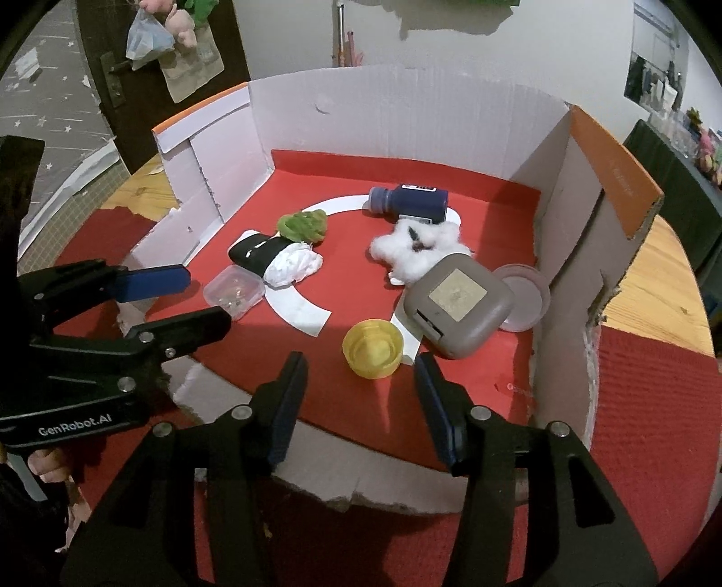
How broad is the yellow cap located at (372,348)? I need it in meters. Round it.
0.03
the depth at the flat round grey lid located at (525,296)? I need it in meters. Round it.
0.14
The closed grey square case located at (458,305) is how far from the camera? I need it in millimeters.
131
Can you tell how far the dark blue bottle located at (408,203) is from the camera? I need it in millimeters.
189
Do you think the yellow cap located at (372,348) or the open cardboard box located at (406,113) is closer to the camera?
yellow cap
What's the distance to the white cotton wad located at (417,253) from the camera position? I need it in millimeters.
165
